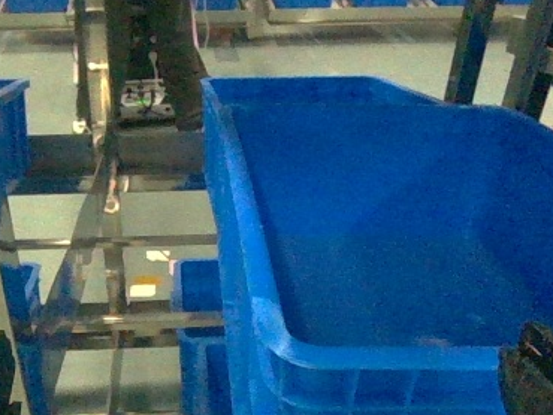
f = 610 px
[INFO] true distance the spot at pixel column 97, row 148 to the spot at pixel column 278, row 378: 83.1 centimeters
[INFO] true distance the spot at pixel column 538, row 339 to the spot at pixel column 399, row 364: 17.2 centimeters
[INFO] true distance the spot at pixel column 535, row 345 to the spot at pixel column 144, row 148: 104.1 centimeters
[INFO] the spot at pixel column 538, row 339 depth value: 9.8 centimeters
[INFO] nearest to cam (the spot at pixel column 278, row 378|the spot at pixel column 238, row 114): the spot at pixel column 278, row 378
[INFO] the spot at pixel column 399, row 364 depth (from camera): 26.3 centimeters
